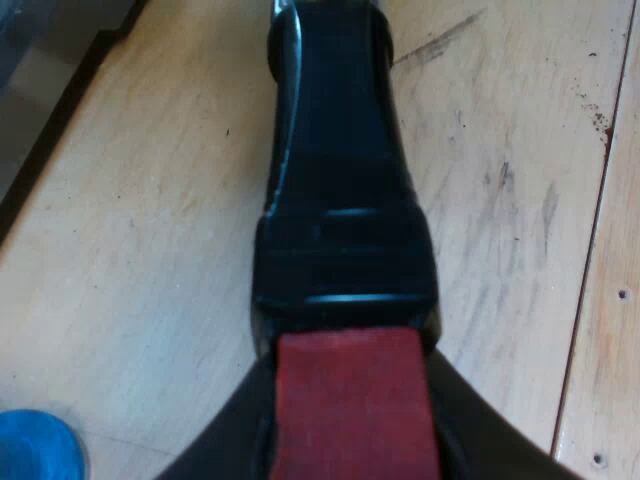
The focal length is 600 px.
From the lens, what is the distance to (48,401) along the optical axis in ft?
0.806

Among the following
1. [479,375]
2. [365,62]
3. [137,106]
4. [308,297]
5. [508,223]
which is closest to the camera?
[308,297]

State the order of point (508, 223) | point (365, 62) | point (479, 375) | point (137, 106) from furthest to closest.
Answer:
point (137, 106)
point (508, 223)
point (479, 375)
point (365, 62)

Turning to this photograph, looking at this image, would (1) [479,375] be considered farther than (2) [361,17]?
Yes

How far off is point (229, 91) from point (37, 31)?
0.290ft

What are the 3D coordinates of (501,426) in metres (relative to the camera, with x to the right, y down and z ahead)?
(0.024, 0.024, 0.085)

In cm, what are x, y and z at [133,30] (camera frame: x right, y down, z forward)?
(-10.2, -11.8, 32.1)

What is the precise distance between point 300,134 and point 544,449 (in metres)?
0.185

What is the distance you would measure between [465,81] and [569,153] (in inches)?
2.46

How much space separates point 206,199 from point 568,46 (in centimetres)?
20.1

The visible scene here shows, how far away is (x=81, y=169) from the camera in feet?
0.944

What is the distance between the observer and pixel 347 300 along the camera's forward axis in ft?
0.277

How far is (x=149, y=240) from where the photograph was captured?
10.77 inches

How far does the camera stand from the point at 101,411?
0.244 meters

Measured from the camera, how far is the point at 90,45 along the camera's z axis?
0.285 metres

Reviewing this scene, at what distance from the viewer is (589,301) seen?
26.1 centimetres

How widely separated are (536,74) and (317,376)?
27.4 centimetres

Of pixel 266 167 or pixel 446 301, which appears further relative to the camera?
pixel 266 167

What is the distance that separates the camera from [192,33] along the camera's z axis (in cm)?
32.0

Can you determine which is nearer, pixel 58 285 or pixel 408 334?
pixel 408 334

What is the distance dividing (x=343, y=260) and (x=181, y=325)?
0.603ft

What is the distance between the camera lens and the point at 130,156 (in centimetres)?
29.1

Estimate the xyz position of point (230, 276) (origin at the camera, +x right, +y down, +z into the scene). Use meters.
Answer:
(-0.043, 0.009, 0.267)
